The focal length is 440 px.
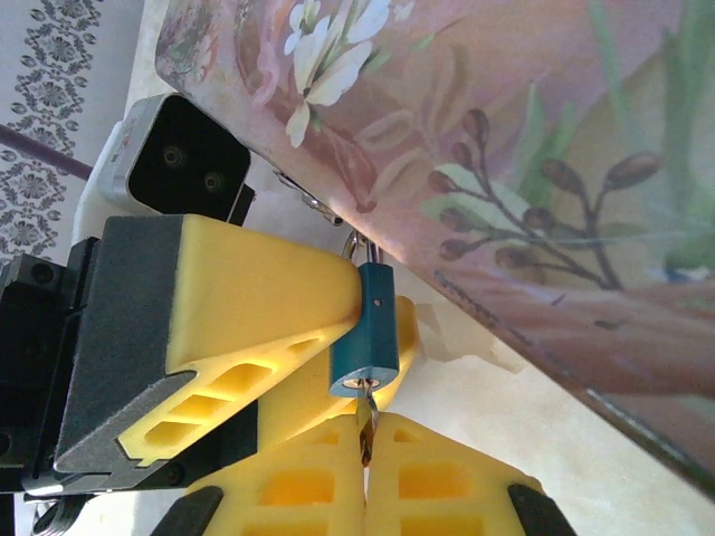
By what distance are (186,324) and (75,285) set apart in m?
0.061

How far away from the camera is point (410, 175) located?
64mm

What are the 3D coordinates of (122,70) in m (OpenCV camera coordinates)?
(-0.326, -0.279, 0.602)

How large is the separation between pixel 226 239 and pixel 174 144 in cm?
8.4

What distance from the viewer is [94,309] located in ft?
0.303

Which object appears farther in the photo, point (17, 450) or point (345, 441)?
point (17, 450)

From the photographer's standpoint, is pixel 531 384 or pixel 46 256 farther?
pixel 46 256

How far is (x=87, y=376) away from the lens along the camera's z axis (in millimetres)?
86

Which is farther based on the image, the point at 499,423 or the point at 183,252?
the point at 499,423

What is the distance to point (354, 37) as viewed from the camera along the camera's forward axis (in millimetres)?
75

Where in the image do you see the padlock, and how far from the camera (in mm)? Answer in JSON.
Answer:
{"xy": [368, 328], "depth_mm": 94}

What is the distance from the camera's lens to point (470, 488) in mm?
64

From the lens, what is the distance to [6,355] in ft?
0.343

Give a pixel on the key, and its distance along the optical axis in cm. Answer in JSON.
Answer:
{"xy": [365, 419], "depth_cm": 8.7}

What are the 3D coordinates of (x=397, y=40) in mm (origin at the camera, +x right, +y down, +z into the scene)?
(6, -36, 67)

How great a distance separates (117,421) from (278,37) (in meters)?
0.086

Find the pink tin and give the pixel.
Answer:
(536, 168)

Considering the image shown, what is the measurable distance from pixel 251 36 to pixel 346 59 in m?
0.044

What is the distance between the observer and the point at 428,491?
2.86 inches

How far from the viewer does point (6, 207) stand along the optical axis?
1.721ft
